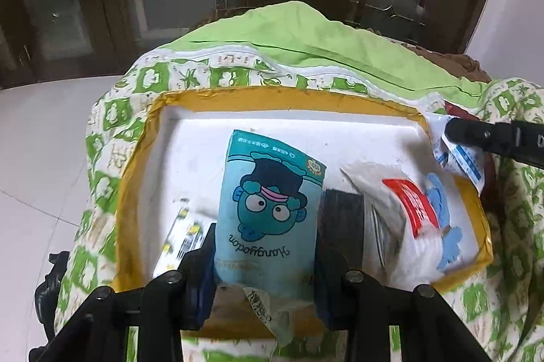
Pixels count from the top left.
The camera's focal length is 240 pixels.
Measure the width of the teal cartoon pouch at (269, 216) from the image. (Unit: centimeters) 4.2 cm
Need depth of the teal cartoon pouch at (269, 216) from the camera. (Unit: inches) 3.8 in
